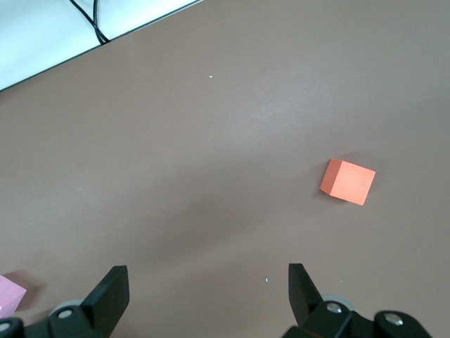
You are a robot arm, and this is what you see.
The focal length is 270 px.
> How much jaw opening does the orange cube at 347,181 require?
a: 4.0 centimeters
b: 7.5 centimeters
b: 7.5 centimeters
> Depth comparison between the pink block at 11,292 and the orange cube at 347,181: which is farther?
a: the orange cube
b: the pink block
b: the pink block
